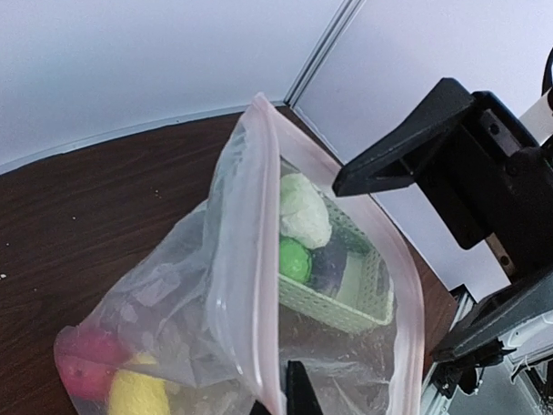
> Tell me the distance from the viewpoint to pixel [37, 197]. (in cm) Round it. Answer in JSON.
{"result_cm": 37}
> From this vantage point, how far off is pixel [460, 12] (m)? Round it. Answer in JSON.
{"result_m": 0.48}
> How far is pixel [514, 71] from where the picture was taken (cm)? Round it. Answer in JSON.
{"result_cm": 45}
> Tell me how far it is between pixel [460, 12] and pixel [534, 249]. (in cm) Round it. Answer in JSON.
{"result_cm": 63}
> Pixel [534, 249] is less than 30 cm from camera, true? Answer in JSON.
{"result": true}
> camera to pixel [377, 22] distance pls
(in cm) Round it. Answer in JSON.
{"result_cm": 62}
